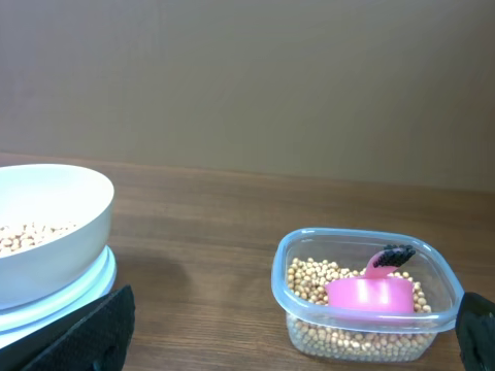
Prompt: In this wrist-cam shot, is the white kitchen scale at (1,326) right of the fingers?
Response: No.

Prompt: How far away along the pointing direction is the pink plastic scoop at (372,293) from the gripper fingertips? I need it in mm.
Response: 129

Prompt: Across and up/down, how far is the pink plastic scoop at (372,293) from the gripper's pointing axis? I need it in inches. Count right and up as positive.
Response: (2.3, -4.4)

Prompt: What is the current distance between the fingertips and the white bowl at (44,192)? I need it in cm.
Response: 36.7

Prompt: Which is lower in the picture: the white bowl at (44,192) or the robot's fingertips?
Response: The robot's fingertips.

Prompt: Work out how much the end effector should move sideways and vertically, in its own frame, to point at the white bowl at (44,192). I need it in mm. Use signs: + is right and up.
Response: (-266, -80)

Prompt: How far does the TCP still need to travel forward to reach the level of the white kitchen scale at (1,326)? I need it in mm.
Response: 111

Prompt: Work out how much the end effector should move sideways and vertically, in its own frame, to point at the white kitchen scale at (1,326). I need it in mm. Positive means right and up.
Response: (-225, -131)

